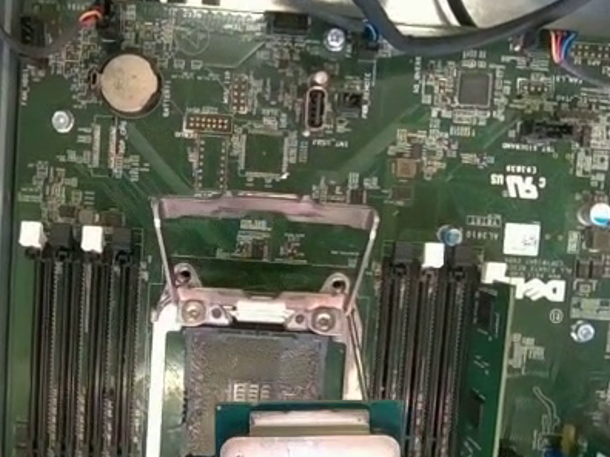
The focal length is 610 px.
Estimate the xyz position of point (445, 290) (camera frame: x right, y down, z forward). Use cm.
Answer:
(5.1, 2.2, 22.2)

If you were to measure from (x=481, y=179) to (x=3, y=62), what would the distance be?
0.174 m

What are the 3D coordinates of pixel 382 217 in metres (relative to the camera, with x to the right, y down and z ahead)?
(0.028, -0.004, 0.225)

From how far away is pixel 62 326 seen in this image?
0.216 metres

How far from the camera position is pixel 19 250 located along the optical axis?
0.214m

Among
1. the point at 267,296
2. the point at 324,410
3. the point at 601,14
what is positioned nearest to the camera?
the point at 324,410

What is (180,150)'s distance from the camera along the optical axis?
0.219 m

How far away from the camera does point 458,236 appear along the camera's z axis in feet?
0.720

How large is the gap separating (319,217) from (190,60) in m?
0.073

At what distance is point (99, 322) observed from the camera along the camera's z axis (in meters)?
0.217

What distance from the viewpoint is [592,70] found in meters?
0.229

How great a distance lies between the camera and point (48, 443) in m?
0.218

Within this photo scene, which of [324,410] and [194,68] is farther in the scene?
[194,68]

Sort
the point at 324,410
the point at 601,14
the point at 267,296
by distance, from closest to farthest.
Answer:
1. the point at 324,410
2. the point at 267,296
3. the point at 601,14

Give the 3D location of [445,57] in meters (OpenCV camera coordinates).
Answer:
(0.051, -0.062, 0.226)

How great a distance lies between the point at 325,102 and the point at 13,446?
0.170 metres

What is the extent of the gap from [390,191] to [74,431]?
0.480 feet

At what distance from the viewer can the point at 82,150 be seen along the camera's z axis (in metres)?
0.216

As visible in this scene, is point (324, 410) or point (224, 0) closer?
point (324, 410)

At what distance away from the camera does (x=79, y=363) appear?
21.8 centimetres

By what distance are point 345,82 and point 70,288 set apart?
0.407 ft

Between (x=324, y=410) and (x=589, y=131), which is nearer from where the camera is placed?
(x=324, y=410)

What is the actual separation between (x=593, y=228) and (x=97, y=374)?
0.191 m
